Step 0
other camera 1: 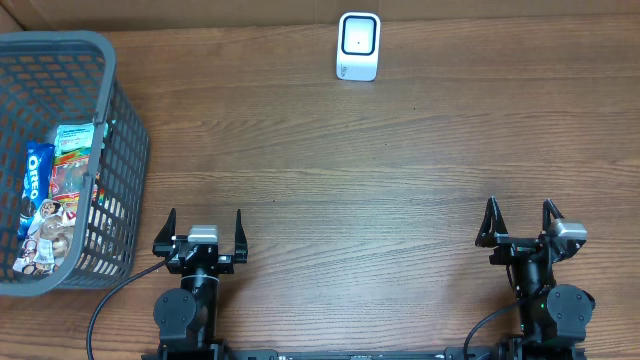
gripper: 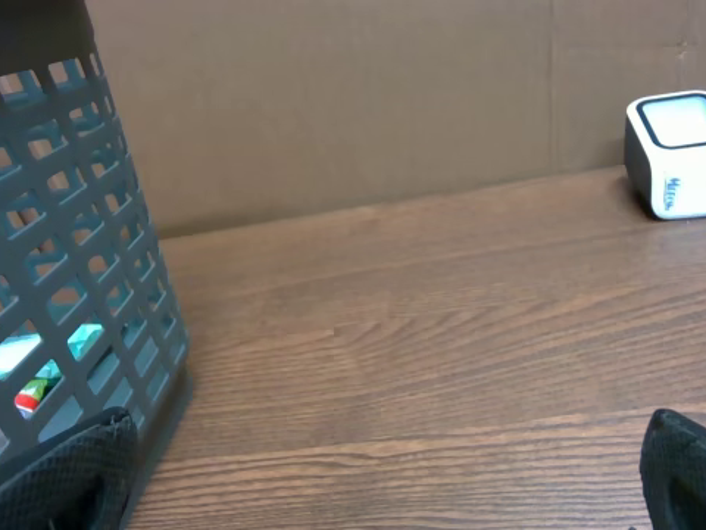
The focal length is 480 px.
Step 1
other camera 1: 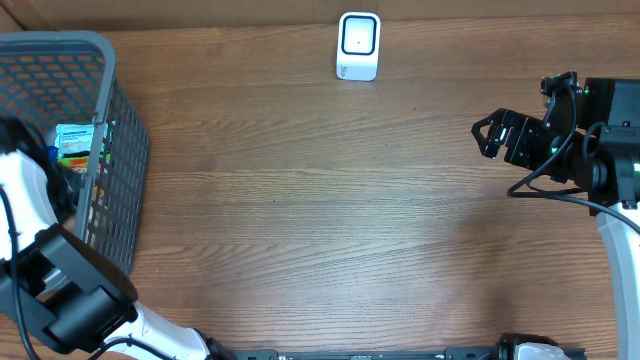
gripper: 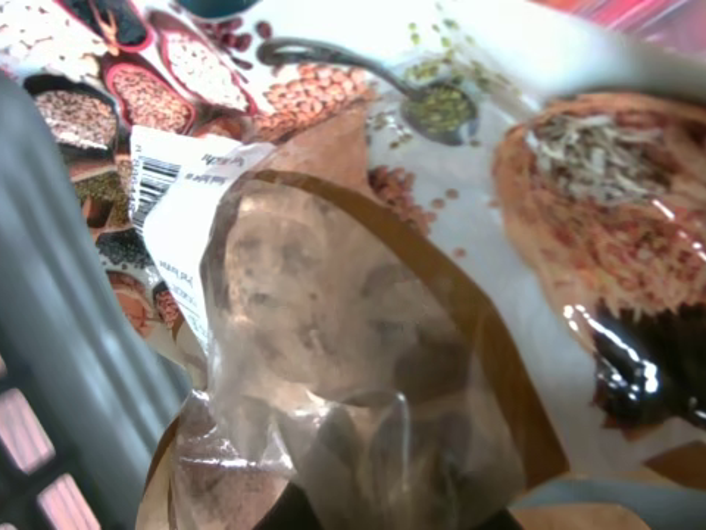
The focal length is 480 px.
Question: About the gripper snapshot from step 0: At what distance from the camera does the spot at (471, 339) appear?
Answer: Roughly 36.2 cm.

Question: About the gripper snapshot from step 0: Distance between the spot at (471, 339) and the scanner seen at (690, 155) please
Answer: 27.5 cm

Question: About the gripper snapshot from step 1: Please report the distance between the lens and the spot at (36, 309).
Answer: 18.2 cm, roughly.

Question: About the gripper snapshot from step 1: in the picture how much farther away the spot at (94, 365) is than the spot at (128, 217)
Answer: About 4.4 cm.

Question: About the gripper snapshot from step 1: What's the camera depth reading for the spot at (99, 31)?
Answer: Roughly 12.9 cm from the viewpoint.

